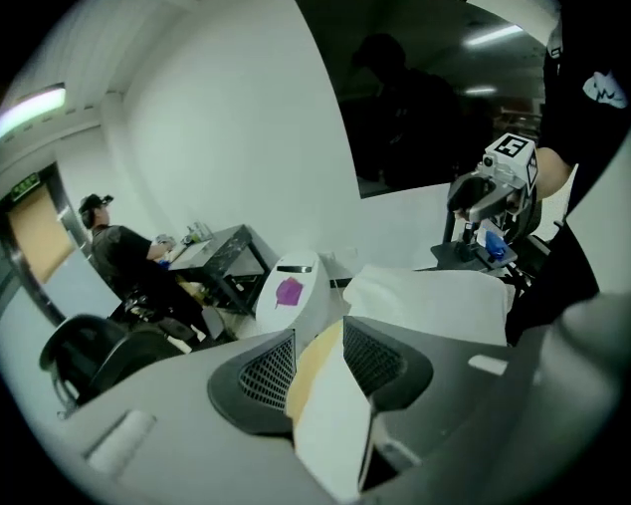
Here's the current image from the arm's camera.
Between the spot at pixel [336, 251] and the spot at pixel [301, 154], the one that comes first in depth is the spot at pixel [301, 154].
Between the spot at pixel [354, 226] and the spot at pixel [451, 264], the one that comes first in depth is the spot at pixel [451, 264].
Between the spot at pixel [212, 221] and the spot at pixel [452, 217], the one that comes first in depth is the spot at pixel [452, 217].
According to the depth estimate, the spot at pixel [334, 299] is 134.9 cm from the camera.
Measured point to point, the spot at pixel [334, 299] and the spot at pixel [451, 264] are 98.9 cm apart.
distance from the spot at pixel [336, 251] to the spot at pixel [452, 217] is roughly 80.1 cm
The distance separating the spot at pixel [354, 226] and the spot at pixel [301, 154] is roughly 58.0 cm.
